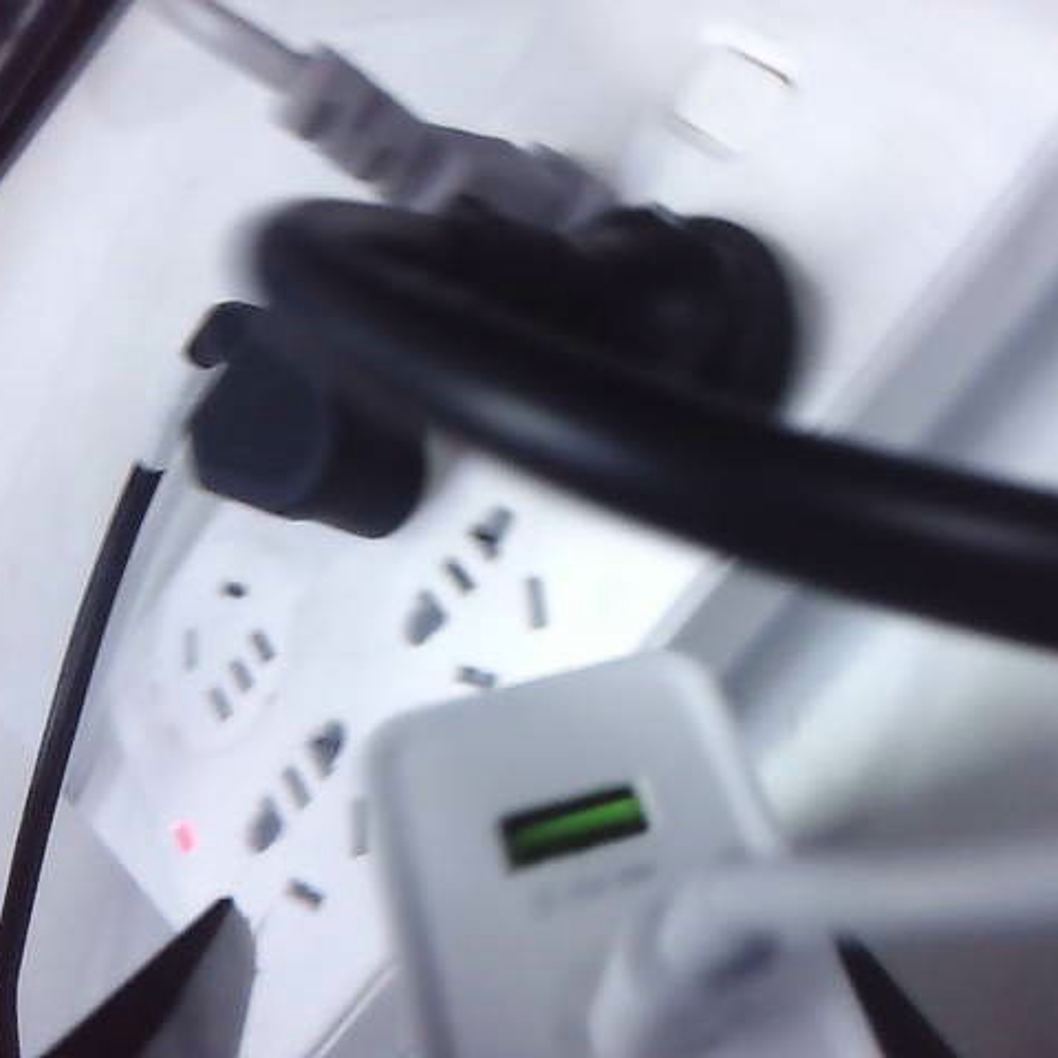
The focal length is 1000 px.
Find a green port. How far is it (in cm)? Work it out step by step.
Pixel: (576, 825)
Endpoints: (506, 844), (639, 806)
Size in pixels = √((639 − 506)² + (844 − 806)²) = 138 px
Real size ≈ 1.2 cm
Depth = focal length × real size / size in pixels = 1000 × 1.2 / 138 = 8.7 cm
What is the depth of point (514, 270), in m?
0.102
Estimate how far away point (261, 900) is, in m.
0.155
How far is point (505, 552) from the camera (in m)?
0.144
